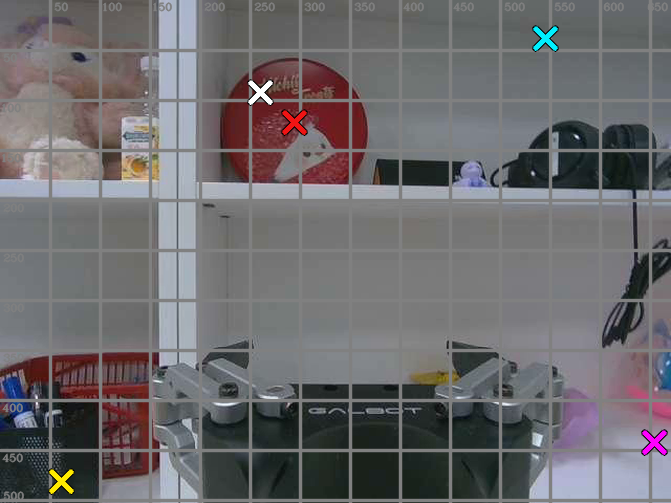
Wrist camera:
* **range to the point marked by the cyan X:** 0.709 m
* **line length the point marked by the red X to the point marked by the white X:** 0.063 m
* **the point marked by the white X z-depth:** 0.584 m
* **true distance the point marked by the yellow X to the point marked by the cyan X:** 0.919 m
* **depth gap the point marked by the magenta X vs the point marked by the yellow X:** 0.191 m
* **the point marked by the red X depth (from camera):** 0.589 m
